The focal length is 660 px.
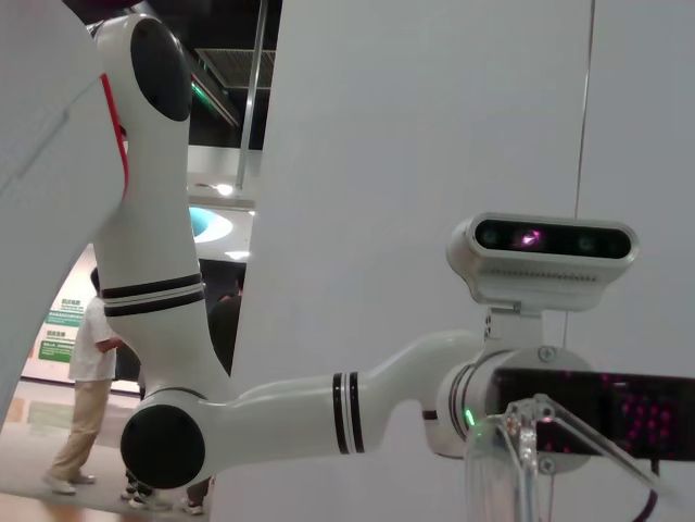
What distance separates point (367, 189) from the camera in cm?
81.2

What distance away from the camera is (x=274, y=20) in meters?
3.925

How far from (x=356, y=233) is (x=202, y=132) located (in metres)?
4.162

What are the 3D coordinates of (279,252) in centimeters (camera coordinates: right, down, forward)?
(-9.4, -1.3, 81.3)

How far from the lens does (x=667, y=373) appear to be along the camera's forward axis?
2.385ft

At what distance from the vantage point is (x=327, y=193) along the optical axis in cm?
81.7

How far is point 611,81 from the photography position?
792 mm

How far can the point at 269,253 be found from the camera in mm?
814

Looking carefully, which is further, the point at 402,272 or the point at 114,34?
the point at 402,272

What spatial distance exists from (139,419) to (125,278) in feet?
0.312

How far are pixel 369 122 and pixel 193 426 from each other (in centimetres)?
49.0

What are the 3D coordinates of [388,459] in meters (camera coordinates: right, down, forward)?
(0.039, 0.230, 0.776)

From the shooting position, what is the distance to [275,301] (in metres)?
0.804

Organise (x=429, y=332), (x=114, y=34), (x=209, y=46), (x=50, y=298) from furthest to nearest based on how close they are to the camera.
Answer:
(x=209, y=46)
(x=429, y=332)
(x=114, y=34)
(x=50, y=298)

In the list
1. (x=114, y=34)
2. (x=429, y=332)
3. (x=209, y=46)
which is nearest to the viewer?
(x=114, y=34)

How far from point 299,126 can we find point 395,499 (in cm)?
46.8

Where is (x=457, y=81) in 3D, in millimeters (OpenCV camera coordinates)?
(127, -226, 817)

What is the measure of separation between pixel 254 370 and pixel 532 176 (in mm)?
406

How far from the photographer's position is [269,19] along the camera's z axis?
3.914 metres

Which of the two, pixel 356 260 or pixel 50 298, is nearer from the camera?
pixel 50 298

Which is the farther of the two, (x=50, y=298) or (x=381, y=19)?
(x=381, y=19)

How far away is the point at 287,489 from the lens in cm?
79.1

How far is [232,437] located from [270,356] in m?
0.336
